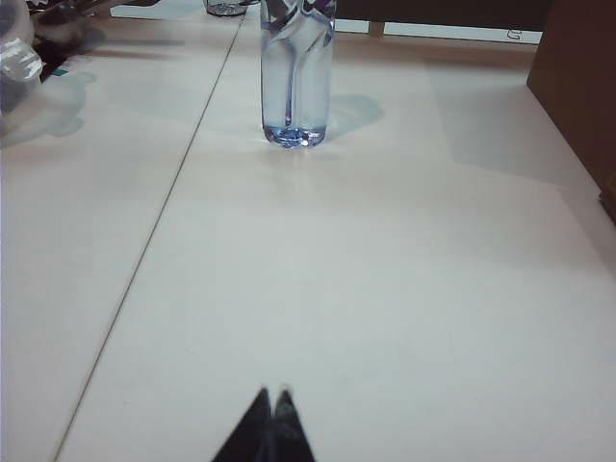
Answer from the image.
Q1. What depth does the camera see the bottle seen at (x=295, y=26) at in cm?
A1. 34.3

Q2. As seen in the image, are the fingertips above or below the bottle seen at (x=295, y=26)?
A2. below

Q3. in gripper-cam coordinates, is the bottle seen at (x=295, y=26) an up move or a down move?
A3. up

